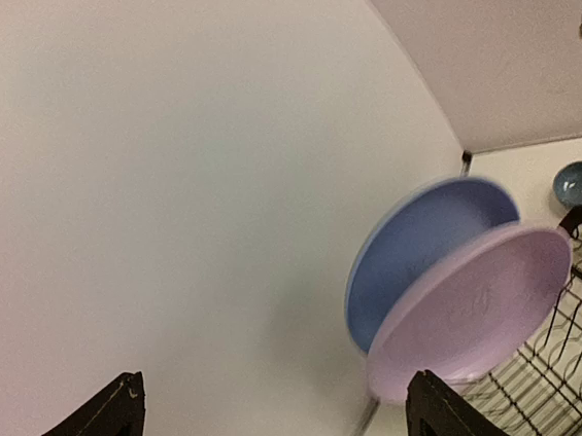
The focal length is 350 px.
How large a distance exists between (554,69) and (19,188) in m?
0.945

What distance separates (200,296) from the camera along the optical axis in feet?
1.367

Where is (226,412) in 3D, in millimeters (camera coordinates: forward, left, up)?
(419, 86, -264)

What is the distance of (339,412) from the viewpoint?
53.8 cm

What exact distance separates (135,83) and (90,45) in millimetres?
81

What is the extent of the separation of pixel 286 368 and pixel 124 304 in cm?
25.3

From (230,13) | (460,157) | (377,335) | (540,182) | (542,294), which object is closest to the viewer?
(377,335)

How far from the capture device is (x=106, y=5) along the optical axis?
362 millimetres

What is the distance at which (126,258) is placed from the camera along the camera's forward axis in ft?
1.204

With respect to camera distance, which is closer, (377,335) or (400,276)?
(377,335)

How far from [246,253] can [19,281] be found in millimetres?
287

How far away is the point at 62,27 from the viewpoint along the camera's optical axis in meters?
0.327

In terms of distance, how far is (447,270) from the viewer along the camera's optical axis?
19.7 centimetres

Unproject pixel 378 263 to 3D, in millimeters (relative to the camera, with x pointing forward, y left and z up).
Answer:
(281, -72, -38)

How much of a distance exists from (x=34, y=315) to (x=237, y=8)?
1.684 feet

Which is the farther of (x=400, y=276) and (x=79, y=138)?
(x=79, y=138)

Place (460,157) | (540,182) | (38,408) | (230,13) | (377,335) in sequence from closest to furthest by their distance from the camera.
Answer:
1. (377,335)
2. (38,408)
3. (230,13)
4. (540,182)
5. (460,157)

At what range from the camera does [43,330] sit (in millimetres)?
301

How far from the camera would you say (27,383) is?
0.915ft

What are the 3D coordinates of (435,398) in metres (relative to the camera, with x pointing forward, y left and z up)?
(0.078, -0.038, -0.047)

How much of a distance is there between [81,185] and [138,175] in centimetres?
6.9

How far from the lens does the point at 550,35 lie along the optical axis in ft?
1.680

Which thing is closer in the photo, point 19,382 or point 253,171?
point 19,382
